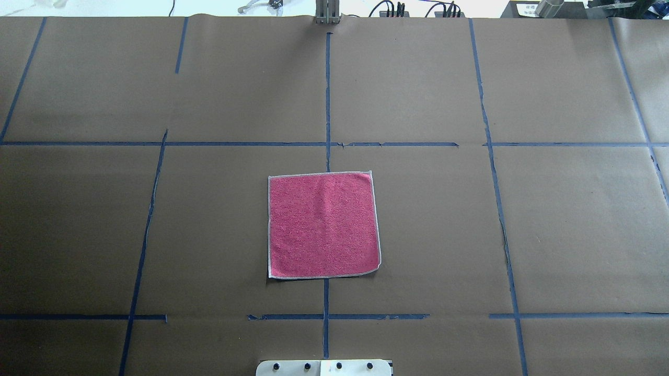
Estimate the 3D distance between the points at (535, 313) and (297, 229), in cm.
53.4
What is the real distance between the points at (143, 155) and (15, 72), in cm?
45.5
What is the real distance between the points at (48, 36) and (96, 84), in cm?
23.2
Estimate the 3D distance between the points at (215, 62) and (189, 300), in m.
0.61
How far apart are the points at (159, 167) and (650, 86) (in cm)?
128.0
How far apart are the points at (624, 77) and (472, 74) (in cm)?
40.8
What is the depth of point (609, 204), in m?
0.85
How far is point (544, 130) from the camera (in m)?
0.91
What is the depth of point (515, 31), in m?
1.02
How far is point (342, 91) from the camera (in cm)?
94.7
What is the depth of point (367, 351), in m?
0.73
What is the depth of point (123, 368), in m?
0.71
